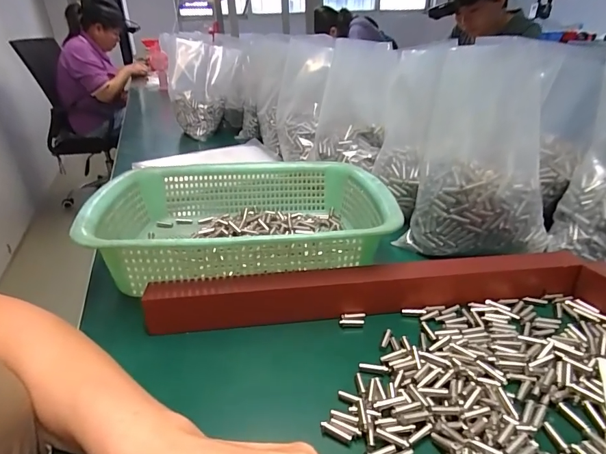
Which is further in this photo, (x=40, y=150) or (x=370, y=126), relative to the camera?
(x=40, y=150)

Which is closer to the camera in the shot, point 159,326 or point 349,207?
point 159,326

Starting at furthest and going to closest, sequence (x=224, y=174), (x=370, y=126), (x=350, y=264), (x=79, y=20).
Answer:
(x=79, y=20), (x=370, y=126), (x=224, y=174), (x=350, y=264)

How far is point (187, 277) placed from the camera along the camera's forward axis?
338 millimetres

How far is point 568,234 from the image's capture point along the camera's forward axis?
1.373 ft

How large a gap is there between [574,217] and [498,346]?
0.667 ft

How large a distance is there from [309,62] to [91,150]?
6.444ft

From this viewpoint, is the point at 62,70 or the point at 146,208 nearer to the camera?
the point at 146,208

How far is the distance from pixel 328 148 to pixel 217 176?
17.7 centimetres

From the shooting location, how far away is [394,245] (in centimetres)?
47.1

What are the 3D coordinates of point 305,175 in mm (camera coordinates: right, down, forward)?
(2, -69, 514)

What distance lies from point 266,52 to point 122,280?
694mm

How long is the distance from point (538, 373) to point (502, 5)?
130.7 cm

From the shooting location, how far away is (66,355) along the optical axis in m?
0.247

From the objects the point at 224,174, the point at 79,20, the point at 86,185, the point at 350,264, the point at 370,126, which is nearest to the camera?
the point at 350,264

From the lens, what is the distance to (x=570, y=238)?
1.357 feet

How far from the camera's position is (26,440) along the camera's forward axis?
207 mm

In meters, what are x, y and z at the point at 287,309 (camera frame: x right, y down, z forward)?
(-0.013, 0.072, 0.338)

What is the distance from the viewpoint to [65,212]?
240.8cm

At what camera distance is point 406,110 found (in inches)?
20.73

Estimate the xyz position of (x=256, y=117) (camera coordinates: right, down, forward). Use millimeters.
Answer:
(-105, -247, 871)

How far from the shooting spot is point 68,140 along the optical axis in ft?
7.249

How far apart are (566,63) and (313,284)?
344 mm
